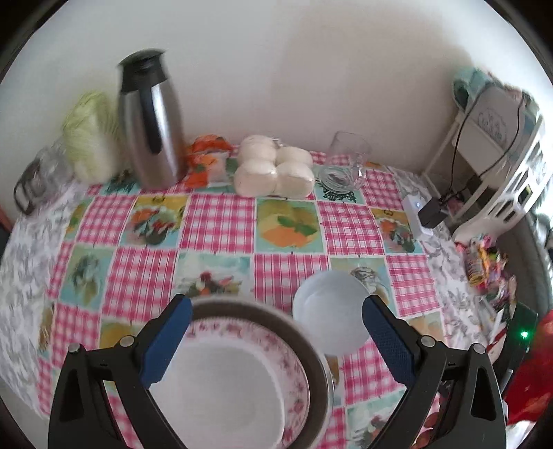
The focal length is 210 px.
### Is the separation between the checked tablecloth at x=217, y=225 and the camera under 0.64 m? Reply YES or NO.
YES

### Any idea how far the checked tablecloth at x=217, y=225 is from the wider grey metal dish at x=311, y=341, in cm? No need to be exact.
24

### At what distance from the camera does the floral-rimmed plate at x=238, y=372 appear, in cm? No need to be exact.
21

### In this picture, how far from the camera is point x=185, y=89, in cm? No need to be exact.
37

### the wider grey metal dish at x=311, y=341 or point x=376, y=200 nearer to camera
wider grey metal dish at x=311, y=341

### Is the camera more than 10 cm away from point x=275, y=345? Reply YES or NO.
YES

